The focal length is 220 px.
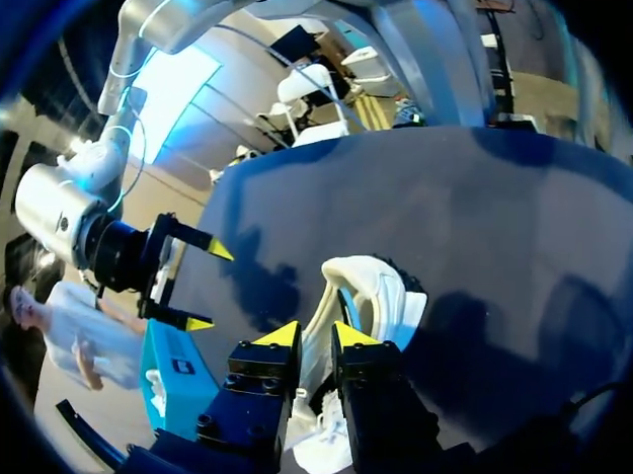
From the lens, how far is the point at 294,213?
0.434m

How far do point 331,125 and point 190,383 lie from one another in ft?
4.451

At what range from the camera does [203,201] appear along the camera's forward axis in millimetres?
1999

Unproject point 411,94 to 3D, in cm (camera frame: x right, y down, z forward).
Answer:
(32.6, -49.1, 56.4)

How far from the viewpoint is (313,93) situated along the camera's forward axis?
6.948 feet

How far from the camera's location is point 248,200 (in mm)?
603

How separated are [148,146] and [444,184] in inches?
81.60

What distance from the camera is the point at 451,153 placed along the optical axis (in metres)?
0.259

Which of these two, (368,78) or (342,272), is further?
(368,78)

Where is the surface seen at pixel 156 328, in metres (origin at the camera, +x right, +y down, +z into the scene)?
(-0.478, 0.270, 0.463)

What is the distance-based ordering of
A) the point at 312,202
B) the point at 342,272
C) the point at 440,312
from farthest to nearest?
the point at 312,202 > the point at 440,312 > the point at 342,272

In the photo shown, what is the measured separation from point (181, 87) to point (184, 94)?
72 millimetres

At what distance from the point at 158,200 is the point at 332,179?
202.7cm

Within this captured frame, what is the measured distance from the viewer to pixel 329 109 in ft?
7.100

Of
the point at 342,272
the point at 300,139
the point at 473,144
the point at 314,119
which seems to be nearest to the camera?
the point at 342,272

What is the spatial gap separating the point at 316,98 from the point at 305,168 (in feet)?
7.603

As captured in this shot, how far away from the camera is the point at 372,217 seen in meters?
0.311

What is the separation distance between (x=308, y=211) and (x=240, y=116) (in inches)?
78.85

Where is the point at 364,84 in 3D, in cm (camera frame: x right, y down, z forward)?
(44.9, -145.3, 162.6)

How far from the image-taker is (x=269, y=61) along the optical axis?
5.851 feet

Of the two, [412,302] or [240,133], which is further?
[240,133]

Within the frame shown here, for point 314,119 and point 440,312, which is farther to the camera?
point 314,119

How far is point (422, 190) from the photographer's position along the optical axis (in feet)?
0.892
